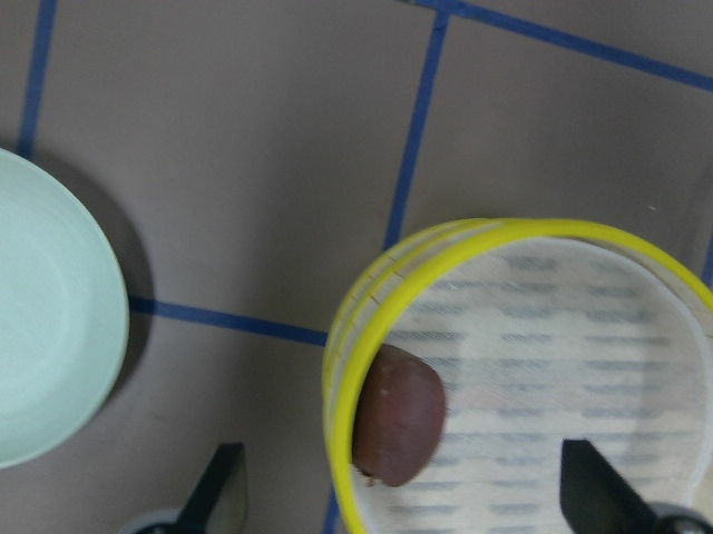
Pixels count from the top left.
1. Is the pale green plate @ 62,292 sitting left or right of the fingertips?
left
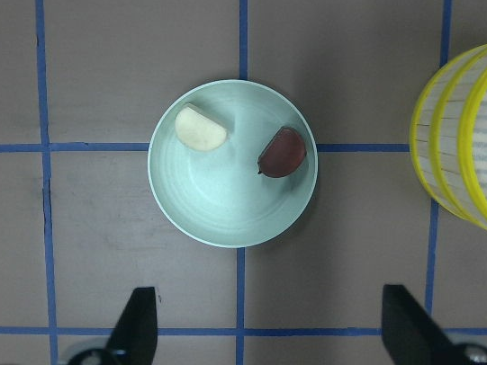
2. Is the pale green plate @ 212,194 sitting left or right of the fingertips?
left
